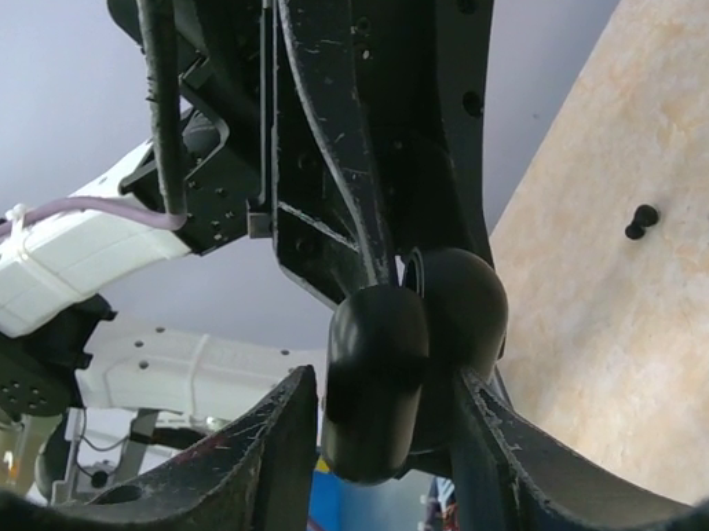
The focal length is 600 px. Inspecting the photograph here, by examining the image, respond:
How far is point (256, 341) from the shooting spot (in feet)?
2.715

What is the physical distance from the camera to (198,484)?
3.01 inches

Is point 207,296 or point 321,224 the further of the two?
point 207,296

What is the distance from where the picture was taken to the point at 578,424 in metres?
0.408

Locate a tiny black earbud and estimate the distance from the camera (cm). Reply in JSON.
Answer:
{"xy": [640, 222], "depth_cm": 41.2}

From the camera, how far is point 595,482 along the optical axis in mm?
75

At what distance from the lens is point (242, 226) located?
0.325 meters

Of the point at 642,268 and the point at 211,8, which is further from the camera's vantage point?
the point at 642,268

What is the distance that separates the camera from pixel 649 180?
0.435m

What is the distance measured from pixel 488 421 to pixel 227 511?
0.164 ft

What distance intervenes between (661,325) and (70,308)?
42.4cm

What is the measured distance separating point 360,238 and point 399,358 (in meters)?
0.048

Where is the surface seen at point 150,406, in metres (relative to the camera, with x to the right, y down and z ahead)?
(-0.159, 0.111, 0.475)

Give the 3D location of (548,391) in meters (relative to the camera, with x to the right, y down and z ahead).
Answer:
(0.156, 0.101, 0.462)

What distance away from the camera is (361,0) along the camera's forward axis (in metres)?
0.192

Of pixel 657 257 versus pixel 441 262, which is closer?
pixel 441 262

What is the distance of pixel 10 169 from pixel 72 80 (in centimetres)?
13.8

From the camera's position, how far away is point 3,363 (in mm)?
430
